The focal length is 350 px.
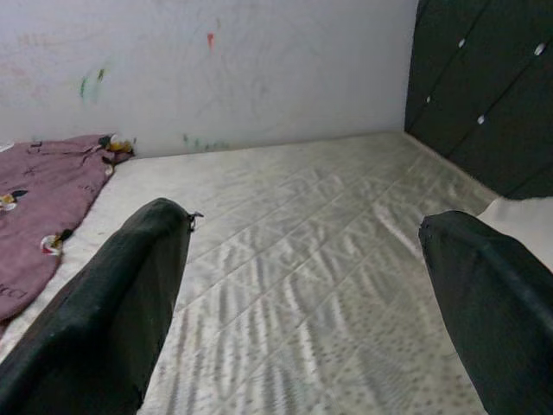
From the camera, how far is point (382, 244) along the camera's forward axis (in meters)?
0.78

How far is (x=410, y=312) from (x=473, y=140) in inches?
24.38

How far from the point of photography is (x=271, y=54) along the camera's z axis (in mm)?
1226

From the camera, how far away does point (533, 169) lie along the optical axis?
0.81 meters

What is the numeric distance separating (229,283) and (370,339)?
0.29m

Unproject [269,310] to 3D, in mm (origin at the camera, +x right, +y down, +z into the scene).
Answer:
(-13, 188, 632)

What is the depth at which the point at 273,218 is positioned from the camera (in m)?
0.90

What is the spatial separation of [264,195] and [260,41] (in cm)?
56.9

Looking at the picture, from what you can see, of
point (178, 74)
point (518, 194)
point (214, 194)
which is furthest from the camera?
point (178, 74)

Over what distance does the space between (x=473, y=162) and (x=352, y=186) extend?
344mm

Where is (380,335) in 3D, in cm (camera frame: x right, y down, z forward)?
(16.9, 21.1, 57.1)

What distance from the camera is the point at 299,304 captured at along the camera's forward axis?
0.64m

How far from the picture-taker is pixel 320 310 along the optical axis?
62.5cm

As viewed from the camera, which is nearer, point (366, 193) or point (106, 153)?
point (366, 193)

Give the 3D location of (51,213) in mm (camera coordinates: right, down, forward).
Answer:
(-609, 20, 955)

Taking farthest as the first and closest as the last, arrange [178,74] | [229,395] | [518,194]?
[178,74], [518,194], [229,395]

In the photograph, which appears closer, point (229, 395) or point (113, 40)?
point (229, 395)

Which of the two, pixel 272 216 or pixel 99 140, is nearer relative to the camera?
pixel 272 216

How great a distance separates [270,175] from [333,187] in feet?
0.69

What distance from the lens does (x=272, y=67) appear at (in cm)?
124.8

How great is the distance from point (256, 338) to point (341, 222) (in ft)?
1.27

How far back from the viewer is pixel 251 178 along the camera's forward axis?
1.11 meters

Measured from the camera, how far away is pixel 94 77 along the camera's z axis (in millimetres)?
1210
